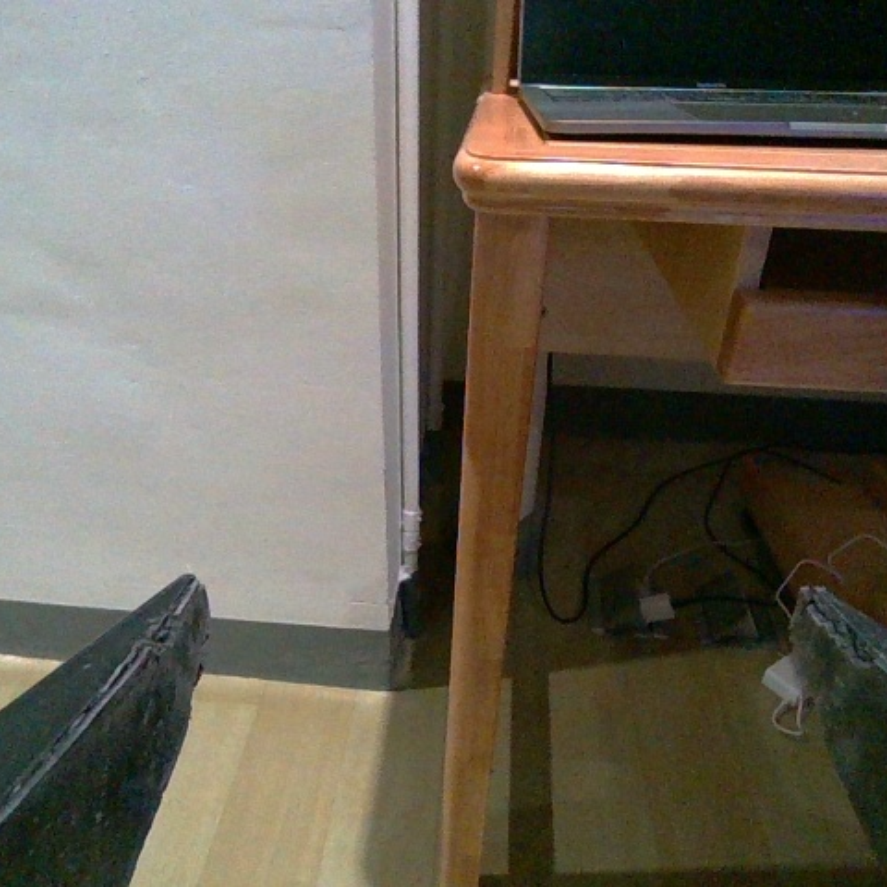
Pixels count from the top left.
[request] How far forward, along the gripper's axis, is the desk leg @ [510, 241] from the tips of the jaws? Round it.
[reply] 0.30 metres.
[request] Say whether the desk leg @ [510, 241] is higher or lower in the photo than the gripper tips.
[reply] Higher.
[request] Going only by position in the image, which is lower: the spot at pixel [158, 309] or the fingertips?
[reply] The fingertips.
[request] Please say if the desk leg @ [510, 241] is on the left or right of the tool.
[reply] Right.
